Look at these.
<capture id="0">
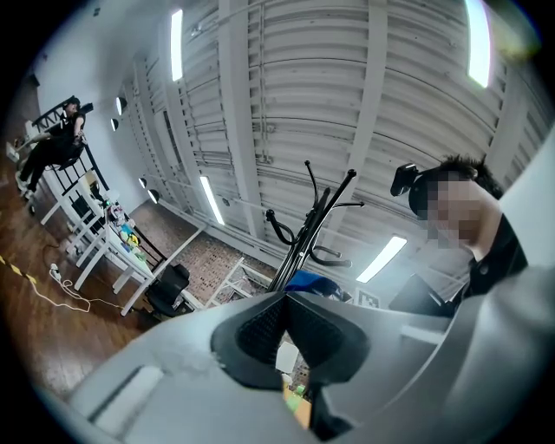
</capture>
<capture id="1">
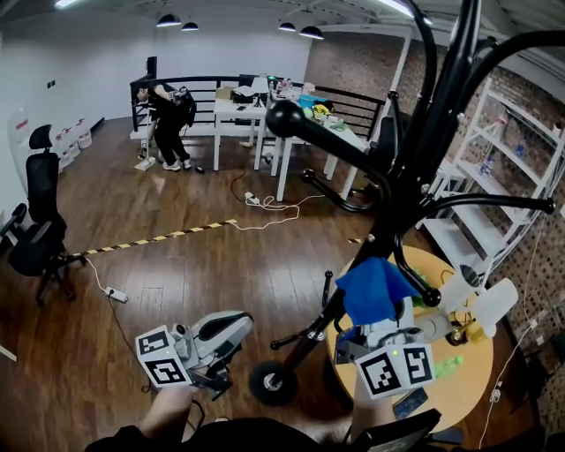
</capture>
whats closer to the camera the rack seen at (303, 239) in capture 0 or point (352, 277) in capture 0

rack seen at (303, 239) in capture 0

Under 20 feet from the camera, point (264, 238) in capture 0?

Yes

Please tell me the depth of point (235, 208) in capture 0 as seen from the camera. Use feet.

10.5

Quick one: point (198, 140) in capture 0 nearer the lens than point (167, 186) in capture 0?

Yes

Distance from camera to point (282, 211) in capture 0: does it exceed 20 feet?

No

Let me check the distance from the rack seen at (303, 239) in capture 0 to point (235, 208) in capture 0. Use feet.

10.4

